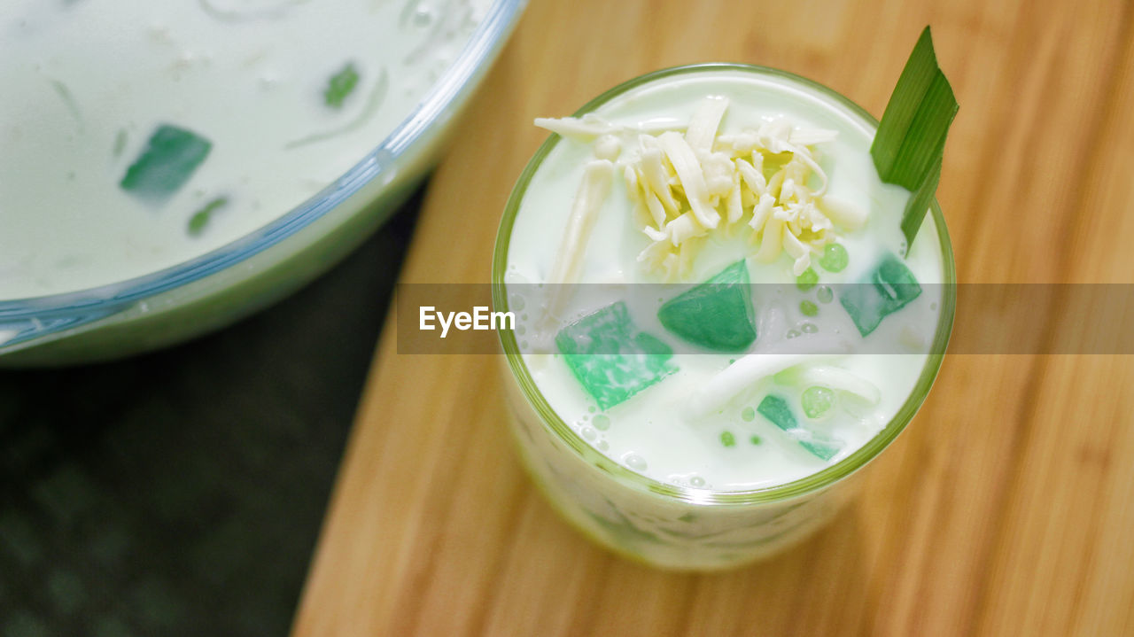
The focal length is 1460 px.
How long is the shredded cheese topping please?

2.4 in.

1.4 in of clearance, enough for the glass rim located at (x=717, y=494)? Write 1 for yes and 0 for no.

0

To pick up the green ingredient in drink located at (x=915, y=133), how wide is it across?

0.5 in.

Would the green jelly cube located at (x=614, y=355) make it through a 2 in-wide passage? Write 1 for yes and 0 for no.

1

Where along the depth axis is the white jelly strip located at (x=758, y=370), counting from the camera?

9.9 in.

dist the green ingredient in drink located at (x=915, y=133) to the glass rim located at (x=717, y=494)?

2.8 in.

